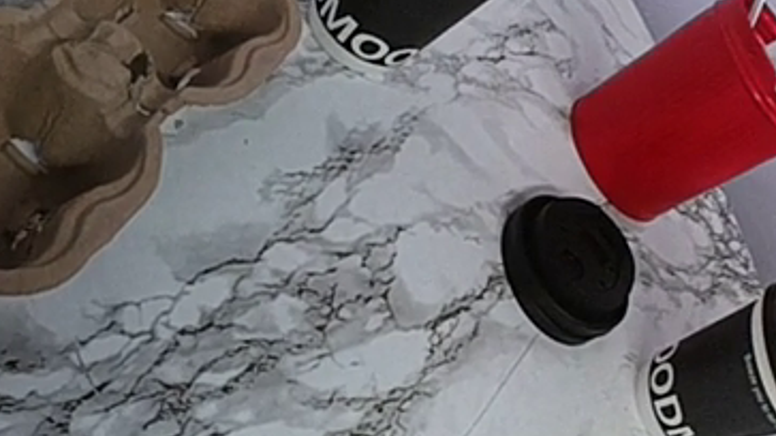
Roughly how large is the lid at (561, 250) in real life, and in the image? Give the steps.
Physical size: about 8.8 cm
Endpoints: (535, 197), (603, 335)
Apparent size = sqrt((603 - 535)^2 + (335 - 197)^2) = 154 px
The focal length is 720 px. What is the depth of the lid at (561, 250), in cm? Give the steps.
Depth = focal length * physical size / apparent size = 720 * 8.8 / 154 = 41.1 cm
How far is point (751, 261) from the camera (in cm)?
57.8
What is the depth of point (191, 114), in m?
0.32
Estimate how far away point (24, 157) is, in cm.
26.7
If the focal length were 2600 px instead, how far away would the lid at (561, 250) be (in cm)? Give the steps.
Depth = focal length * physical size / apparent size = 2600 * 8.8 / 154 = 148.6 cm
